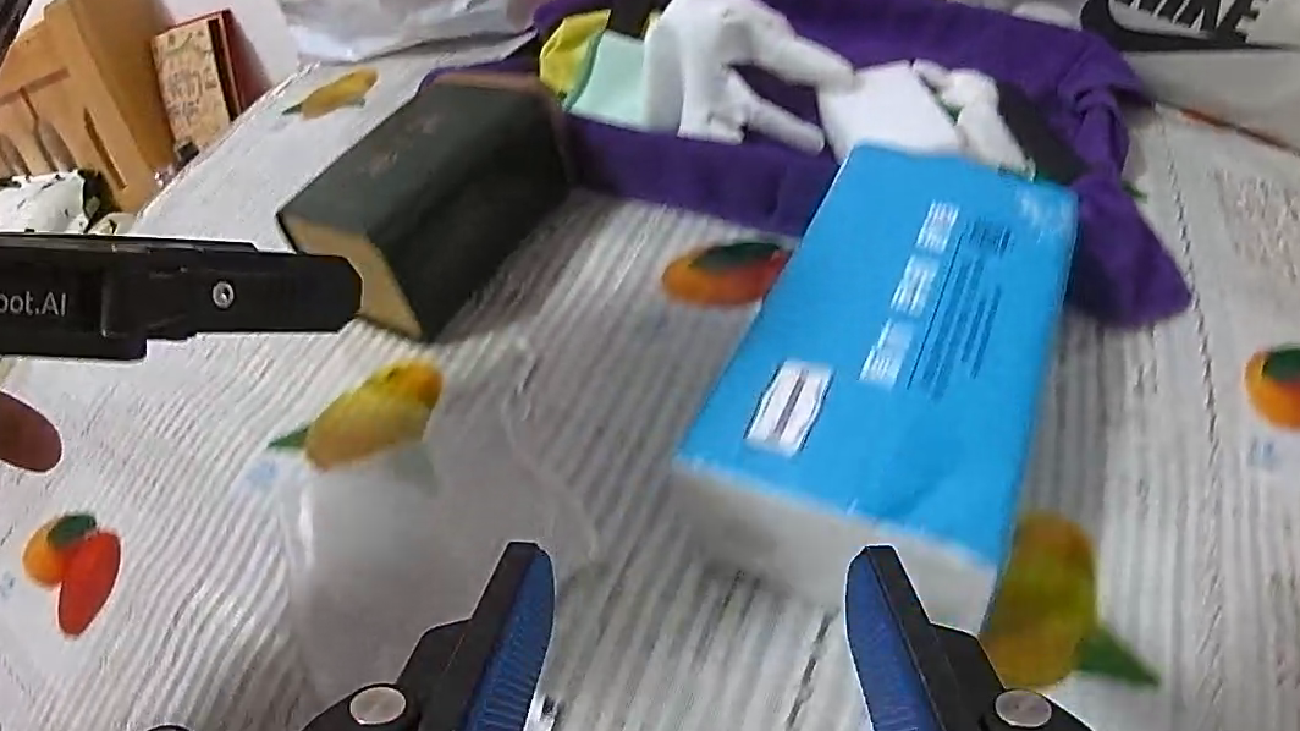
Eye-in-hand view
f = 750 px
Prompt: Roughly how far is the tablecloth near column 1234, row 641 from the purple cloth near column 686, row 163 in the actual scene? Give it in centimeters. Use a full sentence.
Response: The straight-line distance between the tablecloth near column 1234, row 641 and the purple cloth near column 686, row 163 is 28.9 centimeters.

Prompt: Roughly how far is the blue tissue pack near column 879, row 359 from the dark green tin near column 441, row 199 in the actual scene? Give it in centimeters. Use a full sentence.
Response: The straight-line distance between the blue tissue pack near column 879, row 359 and the dark green tin near column 441, row 199 is 19.0 centimeters.

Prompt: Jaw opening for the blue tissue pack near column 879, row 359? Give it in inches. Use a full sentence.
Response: The blue tissue pack near column 879, row 359 has a width of 3.3 inches.

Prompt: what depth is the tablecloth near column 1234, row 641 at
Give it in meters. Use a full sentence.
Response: Along the camera's viewing axis, the tablecloth near column 1234, row 641 is 0.182 meters out.

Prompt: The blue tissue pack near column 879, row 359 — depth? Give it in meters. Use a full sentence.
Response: In camera coordinates, the blue tissue pack near column 879, row 359 has a depth of 0.199 meters.

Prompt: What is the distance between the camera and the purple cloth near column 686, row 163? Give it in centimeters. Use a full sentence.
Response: The purple cloth near column 686, row 163 has a depth from the camera of 32.8 centimeters.

